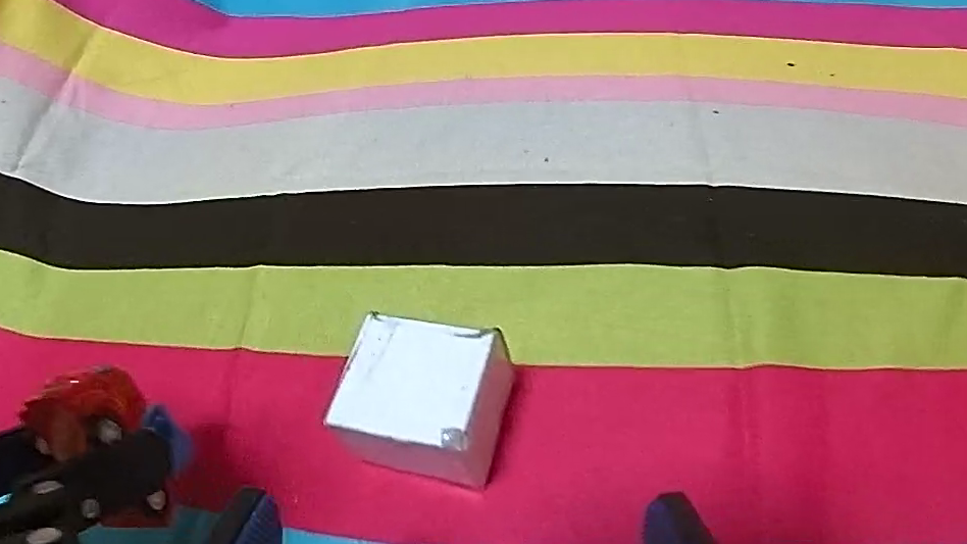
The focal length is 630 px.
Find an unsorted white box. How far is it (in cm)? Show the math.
Pixel: (418, 399)
Edges: (400, 469), (440, 323)
Size in pixels = √((440 − 400)² + (469 − 323)²) = 151 px
True size ≈ 4.6 cm
Depth = focal length × true size ÷ size in pixels = 630 × 4.6 ÷ 151 = 19.2 cm
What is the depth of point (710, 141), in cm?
25.9
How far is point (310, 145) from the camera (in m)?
0.30
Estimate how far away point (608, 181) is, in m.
0.26
